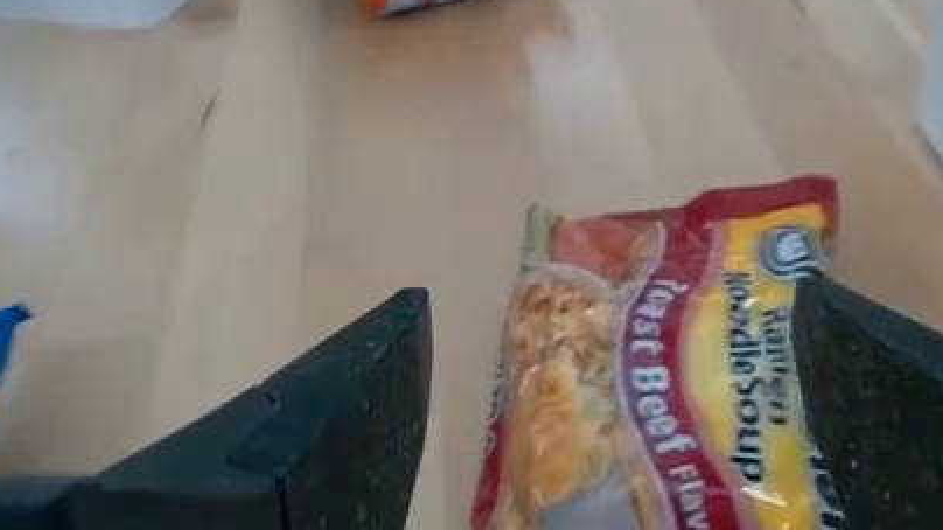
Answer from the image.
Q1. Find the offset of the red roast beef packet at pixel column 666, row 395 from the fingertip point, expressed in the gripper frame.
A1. right 0.023 m, down 0.058 m, forward 0.068 m

